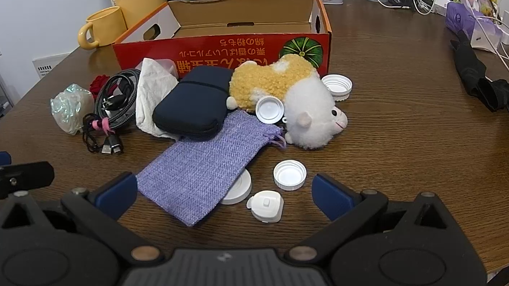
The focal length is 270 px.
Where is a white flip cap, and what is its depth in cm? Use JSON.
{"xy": [266, 206], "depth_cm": 20.9}
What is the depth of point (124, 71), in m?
0.339
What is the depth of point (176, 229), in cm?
21.3
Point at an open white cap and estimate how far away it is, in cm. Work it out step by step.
Location: (290, 174)
Edge pixels: (273, 177), (306, 173)
Span in the image = √((306 − 273)² + (177 − 173)²) = 33 px
Real span ≈ 3.0 cm
Depth = focal length × real span / span in the image = 270 × 3.0 / 33 = 24.5 cm
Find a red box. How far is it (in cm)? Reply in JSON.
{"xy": [225, 53], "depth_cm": 36.1}
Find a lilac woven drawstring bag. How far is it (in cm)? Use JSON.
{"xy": [203, 169], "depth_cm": 25.0}
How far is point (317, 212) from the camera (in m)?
0.206
